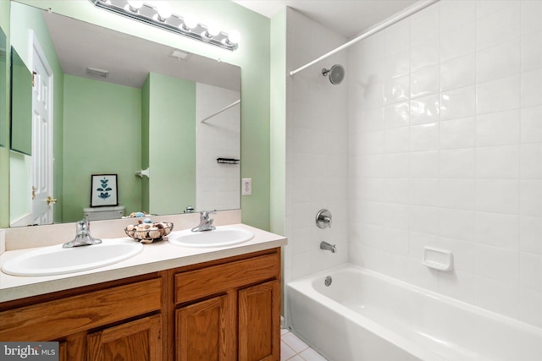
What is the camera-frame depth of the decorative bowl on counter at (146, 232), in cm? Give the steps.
Opposite edges: (124, 230), (170, 232)
Physical size across the line of sight: about 24.0 cm
Size in pixels = sqrt((170 - 124)^2 + (232 - 230)^2) = 46 px
Focal length: about 260 px
Distance = focal length * physical size / size in pixels = 260 * 24.0 / 46 = 135.7 cm
